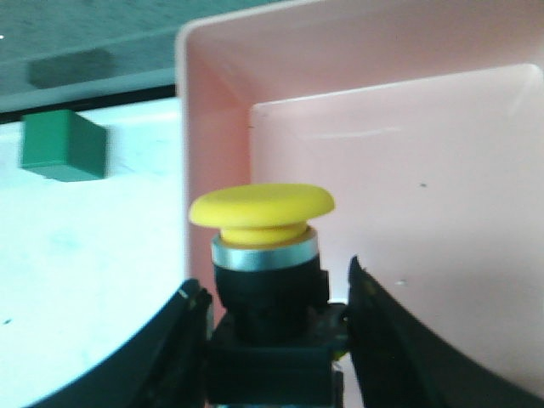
**Question:** depth from camera for the button @ column 263, row 254
In meters, please.
**Answer:** 0.09m.

**Question:** Of the spot at pixel column 75, row 144 and the spot at pixel column 43, row 57, which lies nearer to the camera?
**Answer:** The spot at pixel column 43, row 57.

**Question:** Compute the depth of the spot at pixel column 336, row 70 in camera coordinates. In meters, please.
**Answer:** 0.30m.

**Question:** What's the distance from my viewpoint to the spot at pixel column 503, row 341 in meters?
**Answer:** 0.27m.

**Question:** In this picture, how far from the camera is the spot at pixel column 160, row 334 in meters?
**Answer:** 0.08m.

**Question:** how far the spot at pixel column 336, row 70 from the button @ column 263, row 254
In meters, please.
**Answer:** 0.23m.

**Question:** What's the camera's distance to the spot at pixel column 441, row 282 in meters?
**Answer:** 0.28m.

